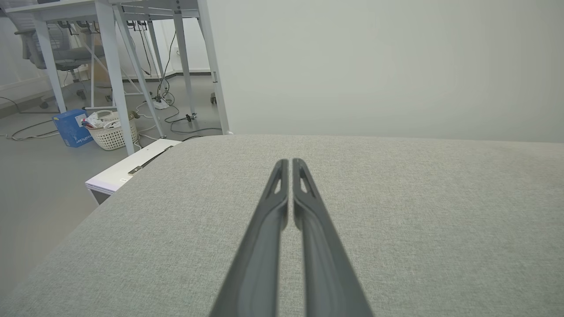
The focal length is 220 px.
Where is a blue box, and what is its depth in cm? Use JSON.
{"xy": [75, 134], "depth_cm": 133.3}
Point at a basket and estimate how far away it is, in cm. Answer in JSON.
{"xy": [106, 135], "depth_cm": 123.8}
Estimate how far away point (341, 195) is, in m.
0.299
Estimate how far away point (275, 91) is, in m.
0.691
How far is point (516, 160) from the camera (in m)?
0.355
